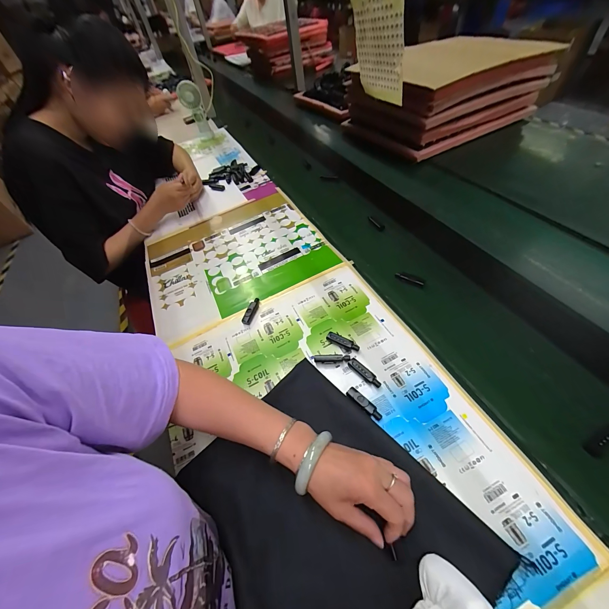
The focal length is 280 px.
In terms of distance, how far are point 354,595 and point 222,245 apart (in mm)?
632

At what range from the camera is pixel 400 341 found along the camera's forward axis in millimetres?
448

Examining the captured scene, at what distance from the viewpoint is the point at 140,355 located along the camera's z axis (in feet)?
1.001

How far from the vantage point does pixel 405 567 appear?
27.6 centimetres

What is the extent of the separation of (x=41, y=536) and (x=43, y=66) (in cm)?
80.5

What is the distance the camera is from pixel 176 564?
20.6 centimetres

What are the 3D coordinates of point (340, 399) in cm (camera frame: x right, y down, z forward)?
(5.2, 13.6, 39.8)

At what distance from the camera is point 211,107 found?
1.139 meters

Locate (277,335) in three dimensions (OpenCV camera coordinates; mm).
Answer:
(-48, 54, 494)

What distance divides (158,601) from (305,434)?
177 mm

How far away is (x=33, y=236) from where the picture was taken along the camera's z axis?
6.807ft

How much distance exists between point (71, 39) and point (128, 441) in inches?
30.25

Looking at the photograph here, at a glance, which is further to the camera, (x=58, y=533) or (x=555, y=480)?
(x=555, y=480)

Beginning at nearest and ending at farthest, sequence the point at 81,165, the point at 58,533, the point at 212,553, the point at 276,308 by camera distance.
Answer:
1. the point at 58,533
2. the point at 212,553
3. the point at 276,308
4. the point at 81,165

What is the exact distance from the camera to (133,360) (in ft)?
0.969

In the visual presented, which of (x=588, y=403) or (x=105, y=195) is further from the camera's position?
(x=105, y=195)

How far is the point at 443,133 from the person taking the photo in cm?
77.2

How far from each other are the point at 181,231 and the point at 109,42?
1.266ft

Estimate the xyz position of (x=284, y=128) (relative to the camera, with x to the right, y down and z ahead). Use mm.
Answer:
(-77, -671, 1067)

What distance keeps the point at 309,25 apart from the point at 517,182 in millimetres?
1592

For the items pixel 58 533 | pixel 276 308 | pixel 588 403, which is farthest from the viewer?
pixel 276 308

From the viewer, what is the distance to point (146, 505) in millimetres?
212

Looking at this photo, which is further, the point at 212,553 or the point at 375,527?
the point at 375,527
